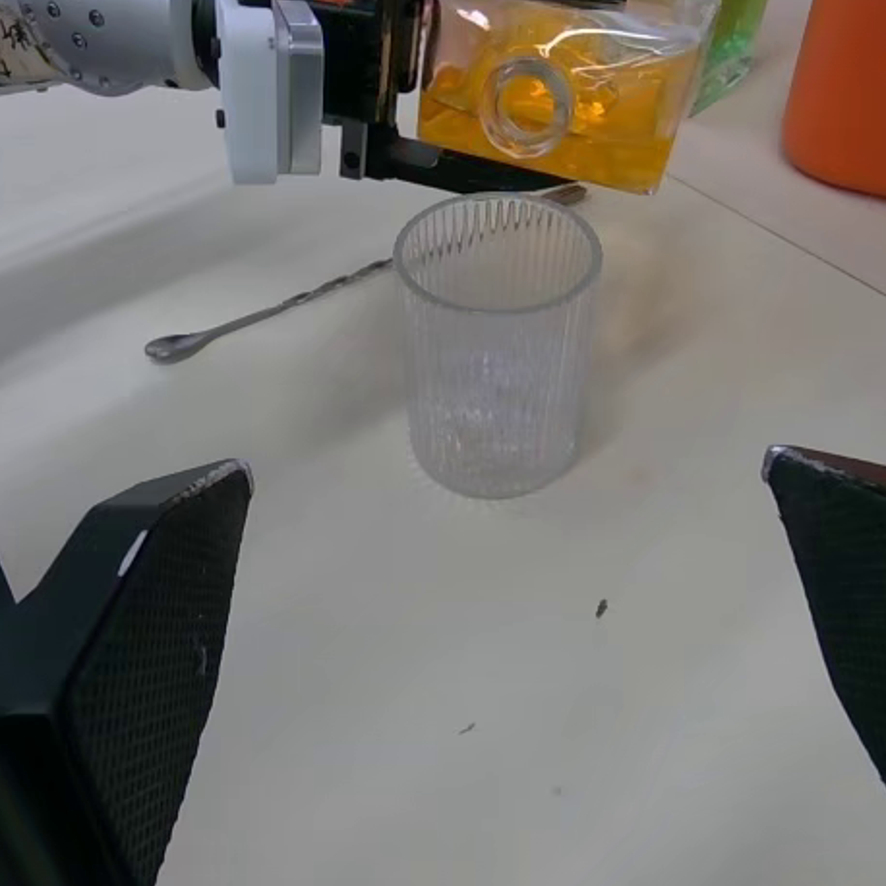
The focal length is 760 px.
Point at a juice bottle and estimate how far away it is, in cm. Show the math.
Location: (550, 88)
Endpoints: (429, 43), (690, 98)
Span in pixels = √((690 - 429)² + (98 - 43)²) = 267 px
Real span ≈ 8.7 cm
Distance = focal length · real span / span in pixels = 760 · 8.7 / 267 = 24.8 cm
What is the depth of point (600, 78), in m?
0.239
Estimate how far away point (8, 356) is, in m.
0.343
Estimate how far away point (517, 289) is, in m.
0.287
